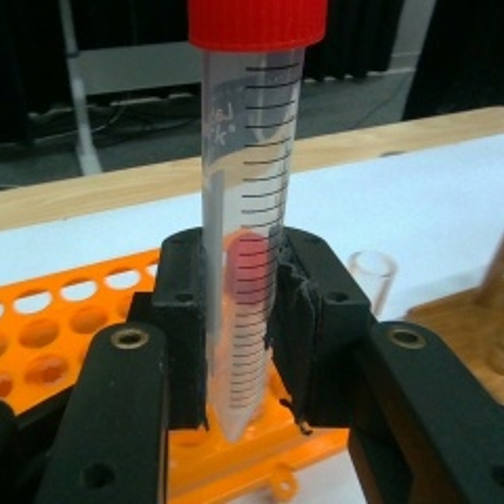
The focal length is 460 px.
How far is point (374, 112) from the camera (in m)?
2.120
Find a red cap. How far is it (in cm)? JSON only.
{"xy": [232, 26], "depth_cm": 6.3}
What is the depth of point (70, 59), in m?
1.484
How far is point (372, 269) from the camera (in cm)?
15.9
